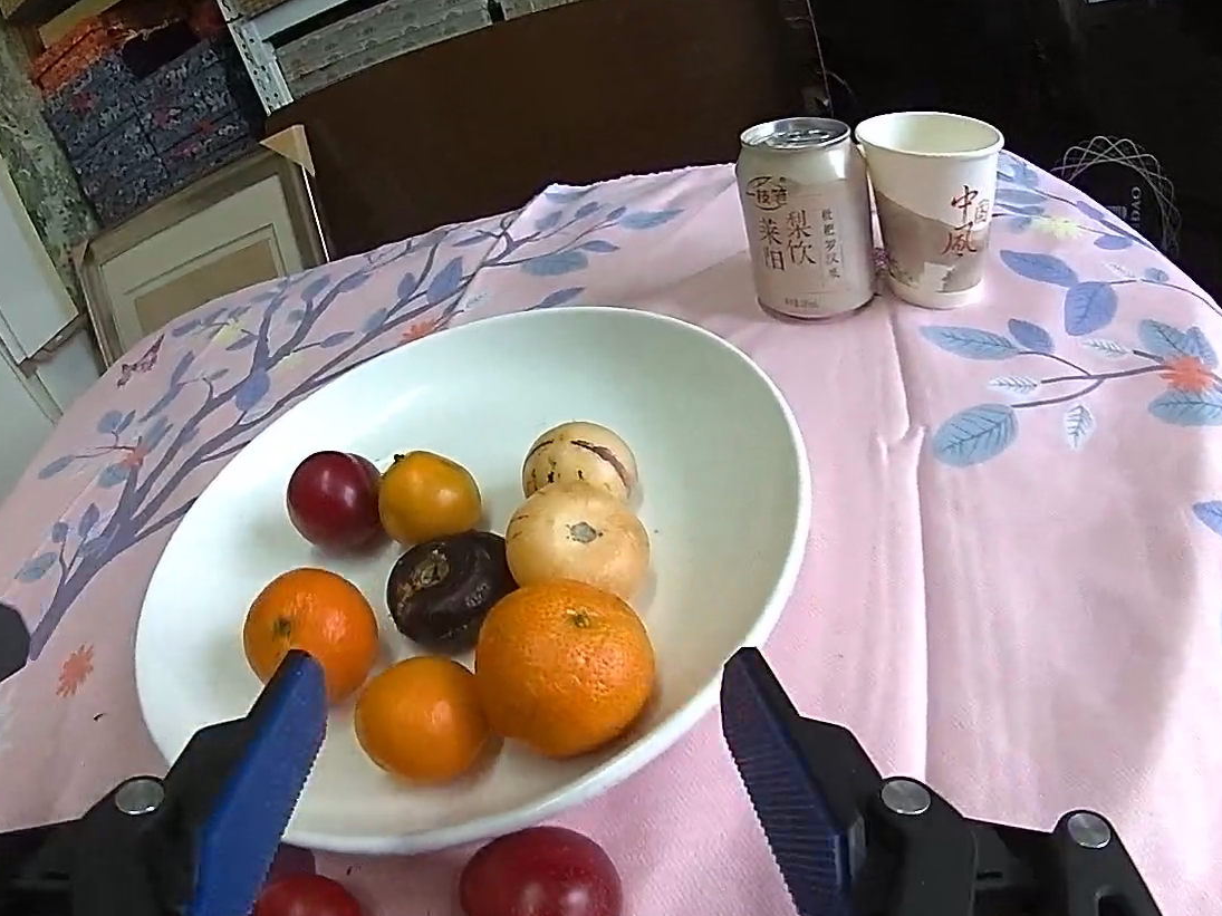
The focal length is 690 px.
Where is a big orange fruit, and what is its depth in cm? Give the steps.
Position in the image: (563, 661)
Endpoints: (477, 688), (651, 645)
Span in pixels = sqrt((651 - 477)^2 + (688 - 645)^2) = 179 px
Real span ≈ 4.5 cm
Depth = focal length * real span / span in pixels = 690 * 4.5 / 179 = 17.3 cm
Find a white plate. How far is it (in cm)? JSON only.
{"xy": [711, 434], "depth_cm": 24.6}
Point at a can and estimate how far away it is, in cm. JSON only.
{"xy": [804, 187], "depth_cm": 26.7}
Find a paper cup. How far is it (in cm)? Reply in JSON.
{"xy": [934, 162], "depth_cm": 22.9}
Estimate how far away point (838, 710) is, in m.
0.17
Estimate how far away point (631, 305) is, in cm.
36.9
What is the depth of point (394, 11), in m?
0.94
